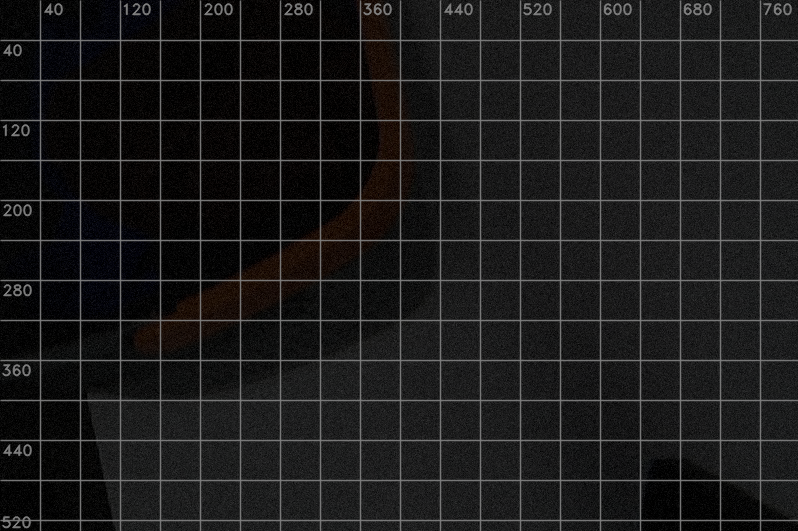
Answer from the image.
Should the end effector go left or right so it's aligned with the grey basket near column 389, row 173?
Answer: right
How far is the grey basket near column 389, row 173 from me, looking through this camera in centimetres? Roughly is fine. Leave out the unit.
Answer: 30
